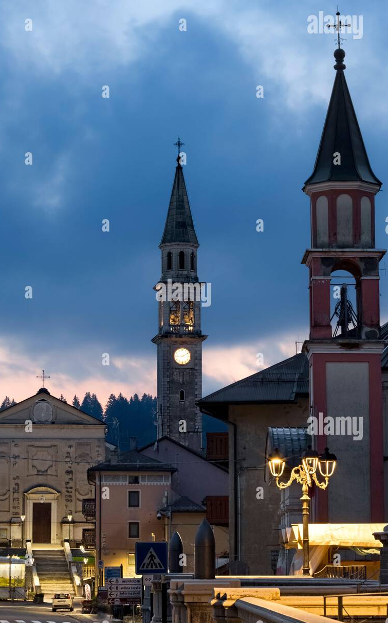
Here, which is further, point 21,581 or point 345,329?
point 21,581

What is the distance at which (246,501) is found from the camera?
51.6 metres

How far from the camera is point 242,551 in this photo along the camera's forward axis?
167 ft

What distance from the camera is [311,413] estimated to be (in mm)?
38956

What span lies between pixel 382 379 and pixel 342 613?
28.5 metres

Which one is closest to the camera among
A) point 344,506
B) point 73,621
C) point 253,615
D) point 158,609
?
point 253,615

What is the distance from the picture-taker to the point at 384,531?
90.4 feet

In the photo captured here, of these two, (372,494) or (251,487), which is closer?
(372,494)

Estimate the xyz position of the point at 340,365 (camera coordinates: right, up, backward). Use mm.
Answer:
(4534, -1665, -38564)

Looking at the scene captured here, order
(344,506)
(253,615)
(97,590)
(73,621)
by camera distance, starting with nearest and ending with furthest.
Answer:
(253,615) → (344,506) → (73,621) → (97,590)

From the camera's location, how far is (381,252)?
38.8 m

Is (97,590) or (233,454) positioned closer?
(233,454)

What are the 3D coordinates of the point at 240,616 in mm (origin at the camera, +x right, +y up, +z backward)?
(544, -3584, -14677)

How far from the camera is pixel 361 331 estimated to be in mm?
38824

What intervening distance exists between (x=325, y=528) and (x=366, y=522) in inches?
262

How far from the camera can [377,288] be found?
39.0 m

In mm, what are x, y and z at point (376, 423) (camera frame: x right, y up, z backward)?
(5555, -3411, -38065)

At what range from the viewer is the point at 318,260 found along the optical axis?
128 feet

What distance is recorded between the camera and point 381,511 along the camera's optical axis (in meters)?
37.6

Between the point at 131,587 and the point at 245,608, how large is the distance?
26261mm

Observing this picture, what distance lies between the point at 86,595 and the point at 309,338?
104ft

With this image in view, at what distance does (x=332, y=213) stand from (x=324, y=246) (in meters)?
1.05

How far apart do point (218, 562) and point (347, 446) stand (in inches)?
779
